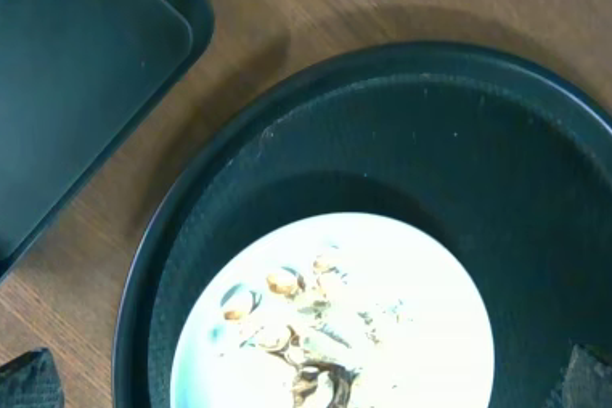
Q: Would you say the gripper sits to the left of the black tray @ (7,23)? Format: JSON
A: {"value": false}
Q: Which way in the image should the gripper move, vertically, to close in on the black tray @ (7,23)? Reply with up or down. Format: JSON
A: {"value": "up"}
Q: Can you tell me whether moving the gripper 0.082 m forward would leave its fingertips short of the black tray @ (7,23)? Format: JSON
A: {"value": true}
